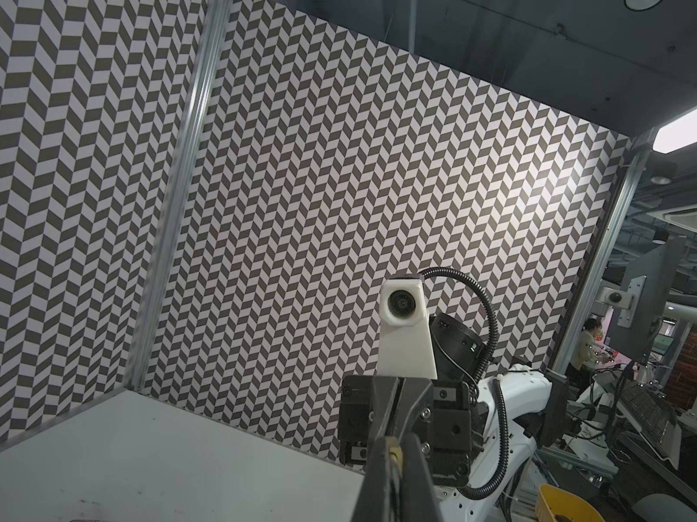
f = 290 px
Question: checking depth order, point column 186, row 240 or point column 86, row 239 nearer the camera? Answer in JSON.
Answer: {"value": "point column 86, row 239"}

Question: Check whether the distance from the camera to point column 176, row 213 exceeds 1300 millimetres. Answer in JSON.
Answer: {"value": false}

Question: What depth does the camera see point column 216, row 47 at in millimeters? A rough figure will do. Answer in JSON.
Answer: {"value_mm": 762}

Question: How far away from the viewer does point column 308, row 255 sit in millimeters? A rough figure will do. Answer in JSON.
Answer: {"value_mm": 765}

